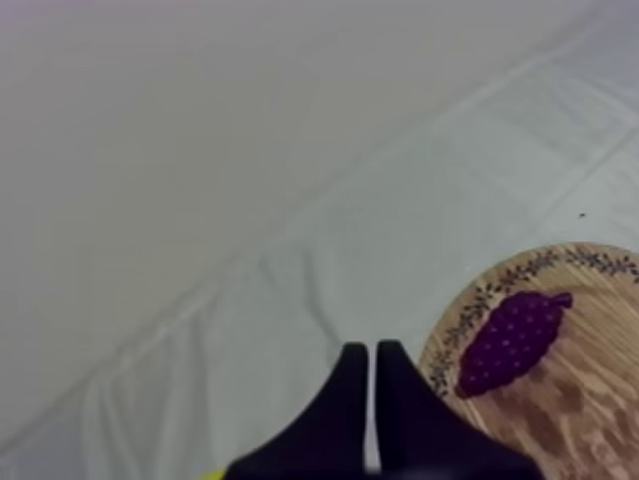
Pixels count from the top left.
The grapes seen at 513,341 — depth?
~46 cm
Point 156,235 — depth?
~57 cm
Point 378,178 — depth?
~64 cm
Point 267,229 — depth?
~63 cm
